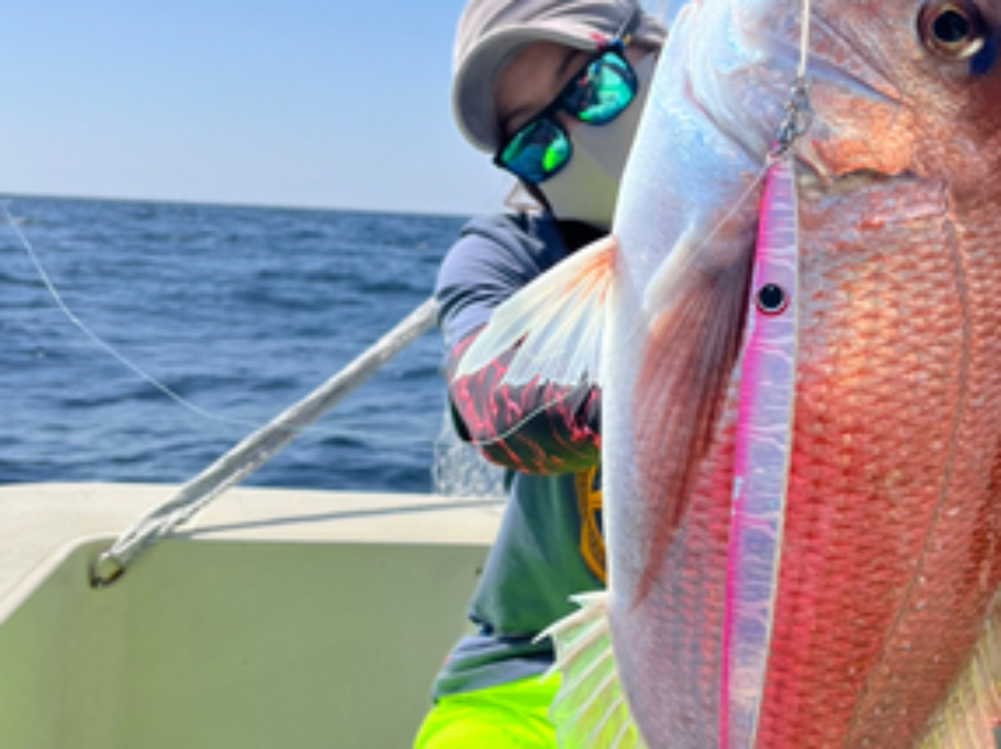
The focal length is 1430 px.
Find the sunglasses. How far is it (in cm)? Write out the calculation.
Location: (582, 106)
Edges: (509, 173), (628, 61)
Span in the image = √((628 − 509)² + (173 − 61)²) = 163 px
True span ≈ 14.0 cm
Depth = focal length × true span ÷ span in the image = 1430 × 14.0 ÷ 163 = 122.8 cm
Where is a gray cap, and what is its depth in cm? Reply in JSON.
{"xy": [533, 19], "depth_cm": 125.1}
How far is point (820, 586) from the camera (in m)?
0.808
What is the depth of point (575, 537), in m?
1.389
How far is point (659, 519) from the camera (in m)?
0.841
